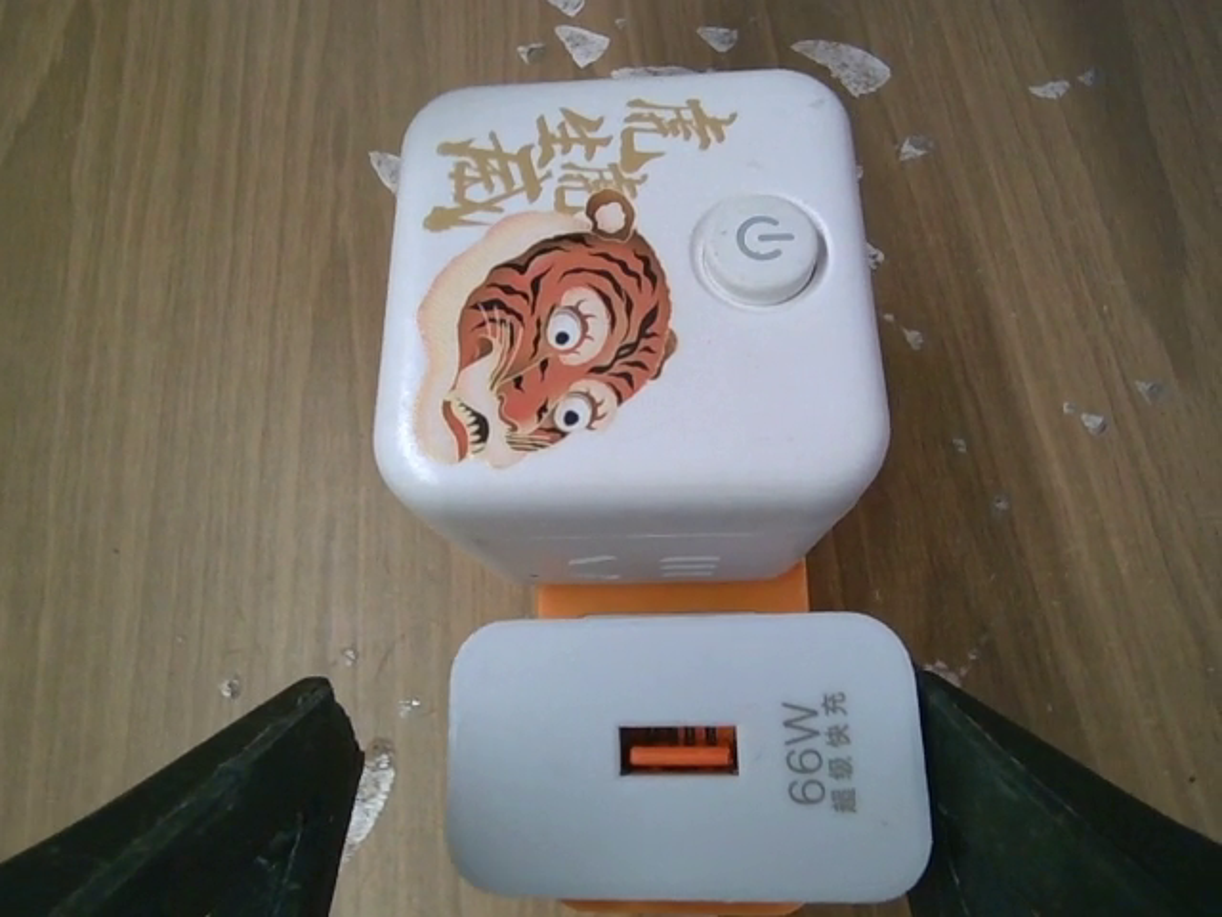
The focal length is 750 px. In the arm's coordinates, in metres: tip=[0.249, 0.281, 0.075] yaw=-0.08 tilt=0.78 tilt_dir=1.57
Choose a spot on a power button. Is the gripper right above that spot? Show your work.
Power button: pixel (757, 243)
Spot straight below the gripper: (617, 718)
Offset right in the image ≈ 0.018 m
Offset up in the image ≈ 0.050 m
Image right, in the arm's axes = (cos(yaw), sin(yaw)) = (cos(-0.08), sin(-0.08)) = (0.997, -0.080)
Image up, in the arm's axes = (-sin(yaw), cos(yaw)) = (0.080, 0.997)
Move = offset right * image right + offset up * image up = 0.018 * (0.997, -0.080) + 0.050 * (0.080, 0.997) = (0.022, 0.048) m
New position = tip + move = (0.249, 0.281) + (0.022, 0.048) = (0.271, 0.329) m
Length of the move = sqrt(0.022^2 + 0.048^2) = 0.053 m
Lined up (within 0.02 m)? 0.053 >= 0.02, so no
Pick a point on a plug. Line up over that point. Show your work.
Plug: pixel (728, 759)
Spot straight below the gripper: (617, 718)
Offset right in the image ≈ 0.013 m
Offset up in the image ≈ -0.004 m
Image right, in the arm's axes = (cos(yaw), sin(yaw)) = (cos(-0.08), sin(-0.08)) = (0.997, -0.080)
Image up, in the arm's axes = (-sin(yaw), cos(yaw)) = (0.080, 0.997)
Move = offset right * image right + offset up * image up = 0.013 * (0.997, -0.080) + (-0.004) * (0.080, 0.997) = (0.013, -0.005) m
New position = tip + move = (0.249, 0.281) + (0.013, -0.005) = (0.262, 0.276) m
Length of the move = sqrt(0.013^2 + (-0.005)^2) = 0.014 m
Lined up before moving (within 0.02 m)? 0.014 < 0.02, so yes
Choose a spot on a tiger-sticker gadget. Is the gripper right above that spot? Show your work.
Tiger-sticker gadget: pixel (545, 323)
Spot straight below the gripper: (617, 718)
Offset right in the image ≈ -0.004 m
Offset up in the image ≈ 0.042 m
Image right, in the arm's axes = (cos(yaw), sin(yaw)) = (cos(-0.08), sin(-0.08)) = (0.997, -0.080)
Image up, in the arm's axes = (-sin(yaw), cos(yaw)) = (0.080, 0.997)
Move = offset right * image right + offset up * image up = -0.004 * (0.997, -0.080) + 0.042 * (0.080, 0.997) = (-0.001, 0.042) m
New position = tip + move = (0.249, 0.281) + (-0.001, 0.042) = (0.248, 0.323) m
Length of the move = sqrt((-0.001)^2 + 0.042^2) = 0.042 m
Lined up (within 0.02 m)? 0.042 >= 0.02, so no
